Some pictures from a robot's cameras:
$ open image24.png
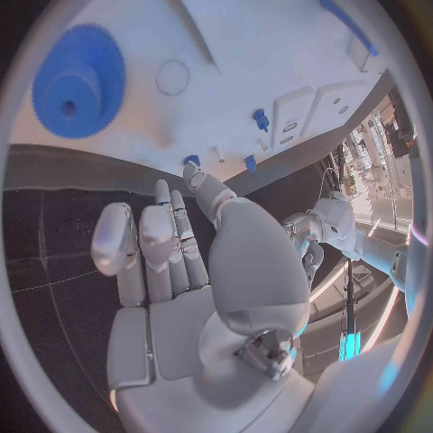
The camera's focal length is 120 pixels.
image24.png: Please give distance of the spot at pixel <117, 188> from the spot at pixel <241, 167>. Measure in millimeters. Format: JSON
{"estimate_mm": 251}
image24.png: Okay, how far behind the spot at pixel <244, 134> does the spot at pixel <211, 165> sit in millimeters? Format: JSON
{"estimate_mm": 61}
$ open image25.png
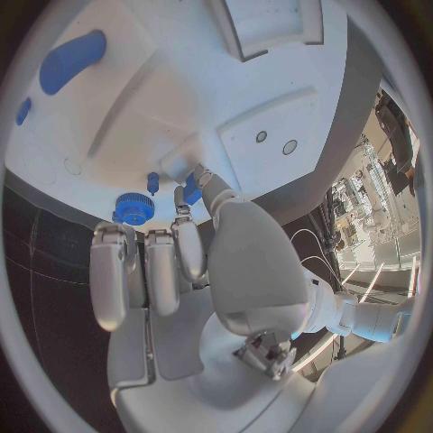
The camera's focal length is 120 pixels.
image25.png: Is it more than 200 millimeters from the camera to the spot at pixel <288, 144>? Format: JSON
{"estimate": false}
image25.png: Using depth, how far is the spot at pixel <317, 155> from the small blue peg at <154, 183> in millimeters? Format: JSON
{"estimate_mm": 263}
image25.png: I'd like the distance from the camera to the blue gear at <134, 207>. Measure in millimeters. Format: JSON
{"estimate_mm": 152}
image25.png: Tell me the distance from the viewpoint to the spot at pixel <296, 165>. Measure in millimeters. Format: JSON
{"estimate_mm": 170}
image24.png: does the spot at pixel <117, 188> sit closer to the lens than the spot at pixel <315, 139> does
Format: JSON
{"estimate": true}
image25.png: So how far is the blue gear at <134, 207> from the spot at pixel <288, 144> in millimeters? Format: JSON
{"estimate_mm": 220}
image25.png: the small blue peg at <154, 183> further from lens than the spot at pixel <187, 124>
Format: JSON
{"estimate": true}
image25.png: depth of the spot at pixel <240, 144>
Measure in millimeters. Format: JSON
{"estimate_mm": 121}
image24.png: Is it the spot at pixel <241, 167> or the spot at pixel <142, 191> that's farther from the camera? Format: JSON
{"estimate": "spot at pixel <241, 167>"}
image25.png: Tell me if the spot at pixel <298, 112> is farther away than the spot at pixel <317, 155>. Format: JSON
{"estimate": false}
